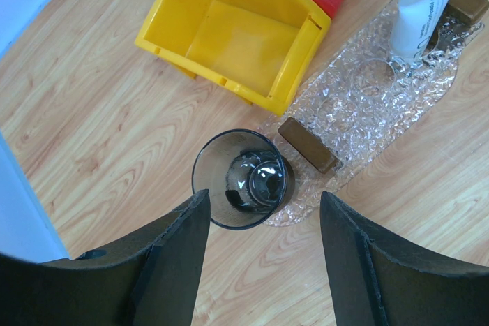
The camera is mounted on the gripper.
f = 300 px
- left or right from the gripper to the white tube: Right.
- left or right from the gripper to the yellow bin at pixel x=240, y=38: Left.
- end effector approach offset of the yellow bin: 0.282 m.
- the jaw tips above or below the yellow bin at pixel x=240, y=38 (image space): Below.
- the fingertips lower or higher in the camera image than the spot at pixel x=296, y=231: Higher.
